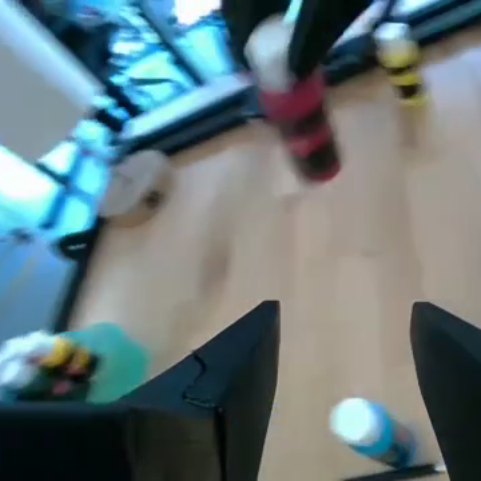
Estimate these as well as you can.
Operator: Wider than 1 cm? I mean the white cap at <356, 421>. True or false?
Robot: true
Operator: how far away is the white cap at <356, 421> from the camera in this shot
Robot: 27.1 cm
